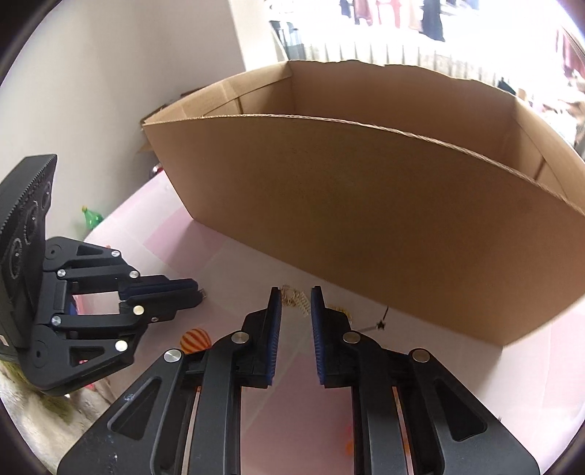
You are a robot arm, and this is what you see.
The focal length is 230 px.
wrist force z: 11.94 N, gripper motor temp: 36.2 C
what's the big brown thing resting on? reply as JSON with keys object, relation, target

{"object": "brown open-topped box", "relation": "on", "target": "pale pink surface"}

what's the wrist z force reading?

The wrist z force reads 11.94 N.

The spot at (380, 242): less than 20 cm from camera?

Yes.

Is the spot at (254, 391) in excess of 5 cm from the lens?

Yes.

I want to know how far the spot at (241, 64) is from the camera. (in centimetres)

74.1

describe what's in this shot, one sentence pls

A brown open-topped box sits on a pale pink surface with a few small bits in front of it, and black gripper parts reach in from the left and bottom.

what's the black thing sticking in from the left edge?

part of the gripper

Can you tell how much farther the camera is from the spot at (177, 131) than from the cardboard box near (366, 219)? (in centimetres)

2.1

